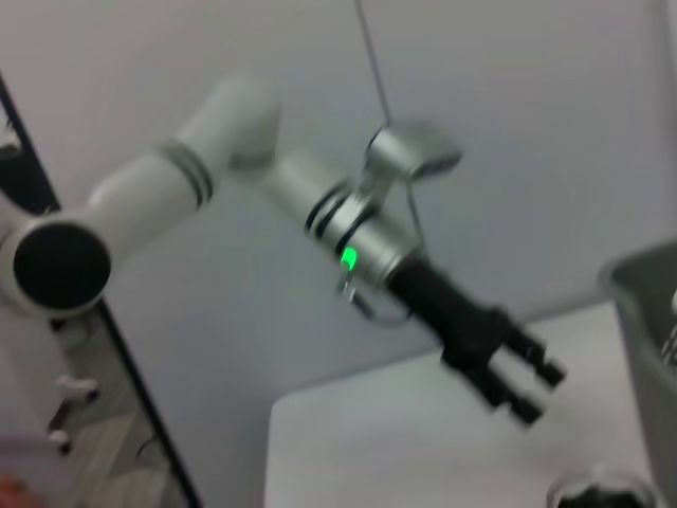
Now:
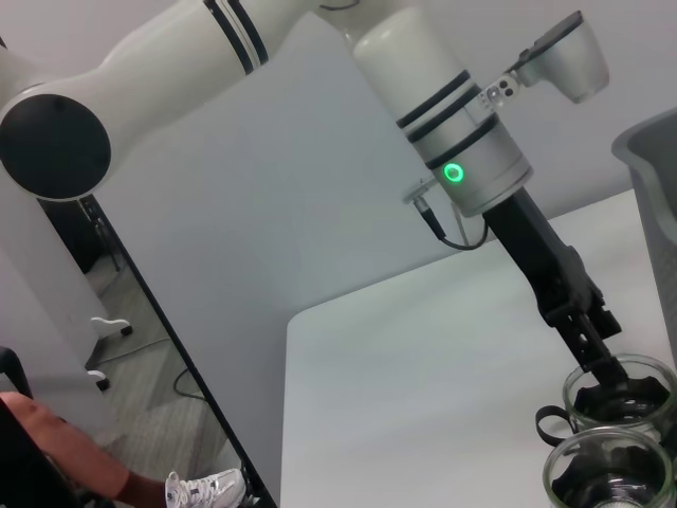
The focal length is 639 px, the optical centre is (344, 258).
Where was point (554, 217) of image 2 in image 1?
[536, 320]
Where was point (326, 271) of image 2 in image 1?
[312, 358]
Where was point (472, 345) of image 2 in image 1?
[455, 447]
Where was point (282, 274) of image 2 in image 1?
[269, 358]
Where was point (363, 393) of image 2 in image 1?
[345, 489]
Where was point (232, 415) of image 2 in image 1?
[204, 499]
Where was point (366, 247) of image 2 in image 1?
[354, 336]
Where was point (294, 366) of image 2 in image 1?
[275, 455]
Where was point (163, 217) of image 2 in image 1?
[158, 295]
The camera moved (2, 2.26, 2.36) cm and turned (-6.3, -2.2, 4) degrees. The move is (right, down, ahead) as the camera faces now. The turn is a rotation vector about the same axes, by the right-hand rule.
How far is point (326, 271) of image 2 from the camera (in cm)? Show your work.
In image 1: (312, 358)
Lens distortion: small
Corrected for the turn = (312, 358) rotated by (6.3, 2.2, -4) degrees = (341, 288)
Disparity in y = 288 - 271 = 17 px
Pixels from centre = 288 - 258 = 30 px
Depth = (focal length · move down - pixels from centre · move ahead) / disparity = (639 · 2.26 - 30 · 2.36) / 17 = (1444.14 - 70.8) / 17 = 1373.34 / 17 = 80.8 cm
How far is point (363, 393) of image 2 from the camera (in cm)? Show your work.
In image 1: (345, 489)
Lens distortion: small
Corrected for the turn = (345, 489) rotated by (6.3, 2.2, -4) degrees = (382, 411)
Disparity in x = 382 - 363 = 19 px
Pixels from centre = 382 - 344 = 38 px
Depth = (focal length · move right - pixels from centre · move ahead) / disparity = (639 · 2 - 38 · 2.36) / 19 = (1278 - 89.68) / 19 = 1188.32 / 19 = 62.5 cm
